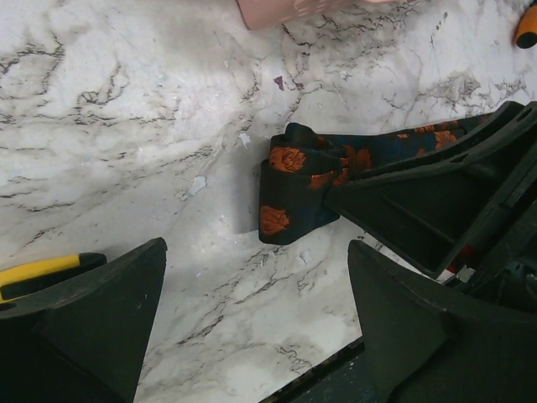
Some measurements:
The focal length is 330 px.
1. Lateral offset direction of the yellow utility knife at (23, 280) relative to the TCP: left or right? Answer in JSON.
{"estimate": "left"}
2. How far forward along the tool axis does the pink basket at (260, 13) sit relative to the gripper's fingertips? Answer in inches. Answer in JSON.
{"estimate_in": 4.6}
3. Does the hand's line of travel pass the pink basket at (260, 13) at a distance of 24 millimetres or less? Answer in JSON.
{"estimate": false}
